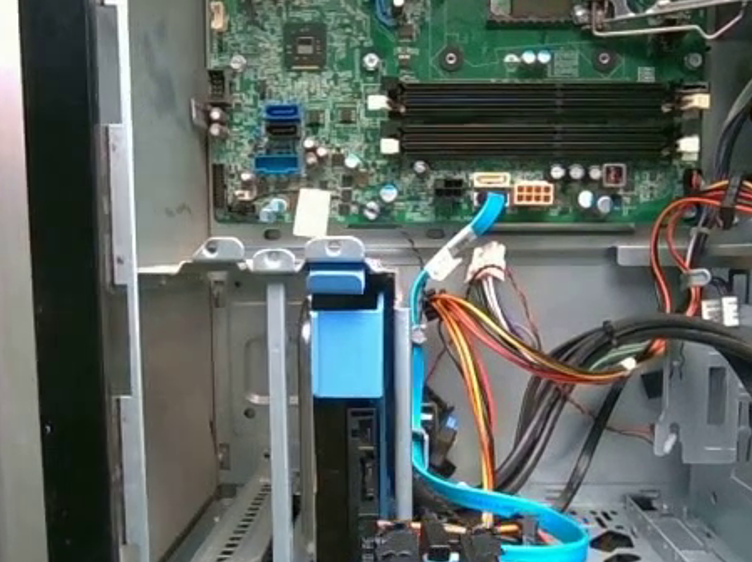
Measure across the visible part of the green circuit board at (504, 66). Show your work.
True size ≈ 24.4 cm
Edge pixels: (210, 66), (702, 66)
Size in the image = 702 − 210 = 492 px
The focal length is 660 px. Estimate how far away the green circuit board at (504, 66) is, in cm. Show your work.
Depth = focal length × true size / size in the image = 660 × 24.4 / 492 = 32.7 cm
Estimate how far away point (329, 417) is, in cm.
20.5
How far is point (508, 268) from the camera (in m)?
0.350
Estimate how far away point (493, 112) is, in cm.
32.6
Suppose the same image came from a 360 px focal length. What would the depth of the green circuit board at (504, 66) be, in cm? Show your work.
Depth = focal length × true size / size in the image = 360 × 24.4 / 492 = 17.9 cm
